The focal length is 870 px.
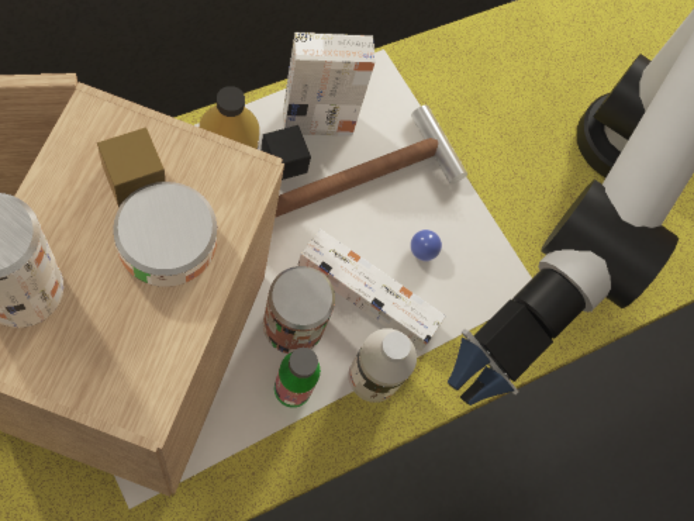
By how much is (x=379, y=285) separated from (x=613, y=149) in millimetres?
387

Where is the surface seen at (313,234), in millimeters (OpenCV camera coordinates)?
(-43, -33, 1106)

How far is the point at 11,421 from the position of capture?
0.842 m

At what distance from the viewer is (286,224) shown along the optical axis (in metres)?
1.106

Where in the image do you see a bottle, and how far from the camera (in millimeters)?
(297, 378), 925 millimeters

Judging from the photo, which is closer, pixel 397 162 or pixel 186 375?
pixel 186 375

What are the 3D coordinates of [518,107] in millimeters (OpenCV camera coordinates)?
(241, -214, 1224)

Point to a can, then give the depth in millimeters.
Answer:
[3,258], 599 millimeters

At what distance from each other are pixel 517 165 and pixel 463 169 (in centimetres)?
9.1

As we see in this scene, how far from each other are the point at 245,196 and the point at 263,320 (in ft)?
0.932

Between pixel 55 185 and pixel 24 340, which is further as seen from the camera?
pixel 55 185

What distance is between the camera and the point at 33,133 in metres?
0.859

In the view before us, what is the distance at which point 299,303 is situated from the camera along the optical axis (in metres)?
0.954

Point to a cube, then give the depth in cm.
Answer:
(130, 162), 72.4 cm

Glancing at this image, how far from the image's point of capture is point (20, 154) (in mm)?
895

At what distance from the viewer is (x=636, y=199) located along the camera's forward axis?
0.926m

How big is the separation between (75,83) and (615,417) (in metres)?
1.560

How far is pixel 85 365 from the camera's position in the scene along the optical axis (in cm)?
70.2

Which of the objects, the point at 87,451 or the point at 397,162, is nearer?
the point at 87,451

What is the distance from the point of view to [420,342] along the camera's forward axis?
1.049 metres
